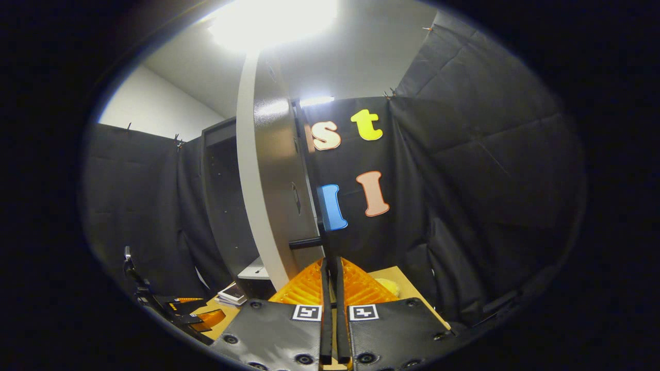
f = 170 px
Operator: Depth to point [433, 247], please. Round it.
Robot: 86cm.
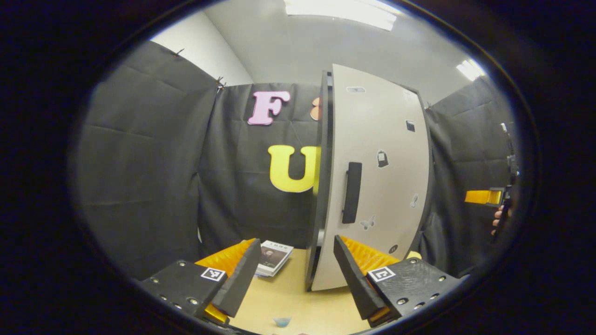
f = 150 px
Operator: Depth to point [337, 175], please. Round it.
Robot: 37cm.
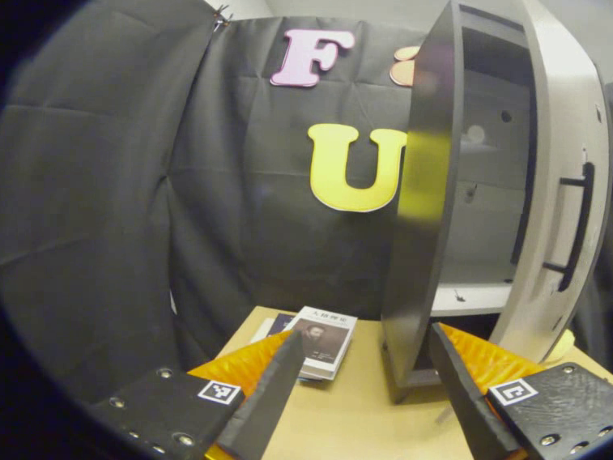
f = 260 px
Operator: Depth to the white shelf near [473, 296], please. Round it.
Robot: 41cm.
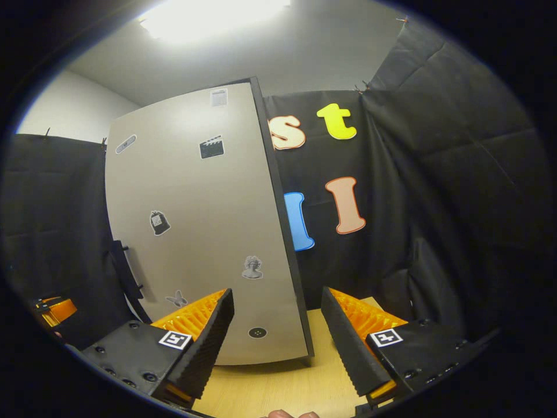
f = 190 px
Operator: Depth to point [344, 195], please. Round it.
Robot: 91cm.
